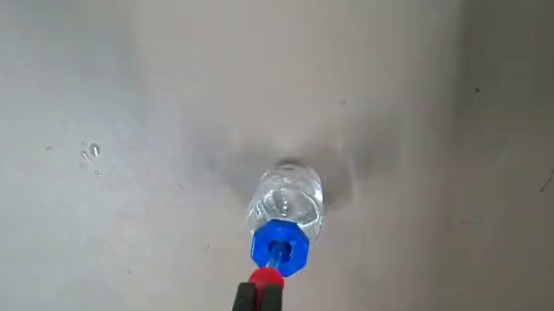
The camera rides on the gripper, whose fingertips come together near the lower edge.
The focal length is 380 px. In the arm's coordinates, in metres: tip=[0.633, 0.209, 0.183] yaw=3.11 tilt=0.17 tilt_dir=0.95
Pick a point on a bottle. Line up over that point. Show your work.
Bottle: at (286, 206)
Spot straight below the gripper: (280, 231)
Error right in the picture ≈ 0.001 m
Error up in the picture ≈ 0.004 m
Picture right, in the arm's axes = (cos(yaw), sin(yaw)) = (cos(3.11), sin(3.11)) = (-1.000, 0.032)
Picture up, in the arm's axes = (-sin(yaw), cos(yaw)) = (-0.032, -1.000)
Move = error right × picture right + error up × picture up = 0.001 × (-1.000, 0.032) + 0.004 × (-0.032, -1.000) = (-0.001, -0.004) m
New position = tip + move = (0.633, 0.209) + (-0.001, -0.004) = (0.632, 0.205) m
Length of the move = √((-0.001)² + (-0.004)²) = 0.004 m
Lined up to begin with (within 0.02 m)? 0.004 < 0.02, so yes
